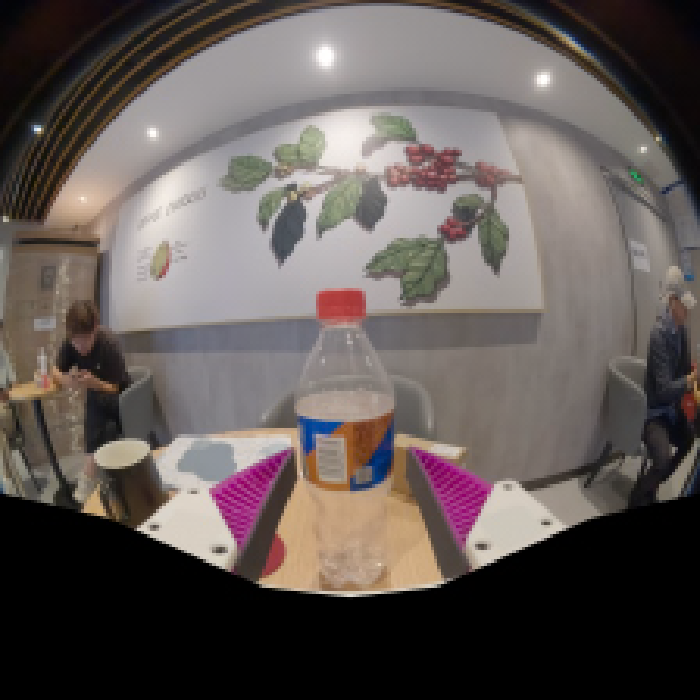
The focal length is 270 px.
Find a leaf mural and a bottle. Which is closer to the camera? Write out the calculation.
Leaf mural: at (342, 201), depth ≈ 118.1 cm
Bottle: at (345, 398), depth ≈ 14.7 cm
Depths: 14.7 < 118.1
Closer: bottle
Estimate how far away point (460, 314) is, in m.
1.195
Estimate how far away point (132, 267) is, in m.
1.502
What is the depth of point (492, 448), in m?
1.255
